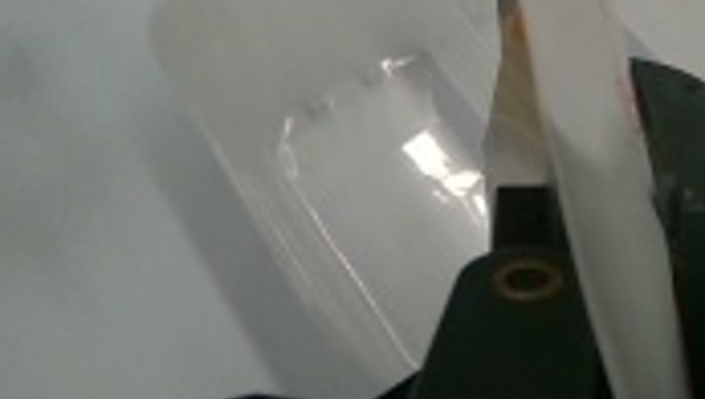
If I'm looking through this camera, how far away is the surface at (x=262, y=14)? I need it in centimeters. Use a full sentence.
The z-distance from the camera to the surface at (x=262, y=14) is 30.7 centimeters.
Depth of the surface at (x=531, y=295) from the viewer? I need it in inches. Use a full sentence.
The camera is separated from the surface at (x=531, y=295) by 2.9 inches.
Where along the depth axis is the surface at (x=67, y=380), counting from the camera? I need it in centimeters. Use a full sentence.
From where the picture was taken, the surface at (x=67, y=380) is about 33.4 centimeters away.
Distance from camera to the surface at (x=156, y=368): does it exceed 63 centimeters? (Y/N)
N
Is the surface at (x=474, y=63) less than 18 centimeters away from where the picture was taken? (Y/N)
N
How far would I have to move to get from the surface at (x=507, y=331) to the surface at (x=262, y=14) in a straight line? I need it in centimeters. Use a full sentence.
The Euclidean distance from the surface at (x=507, y=331) to the surface at (x=262, y=14) measures 25.4 centimeters.
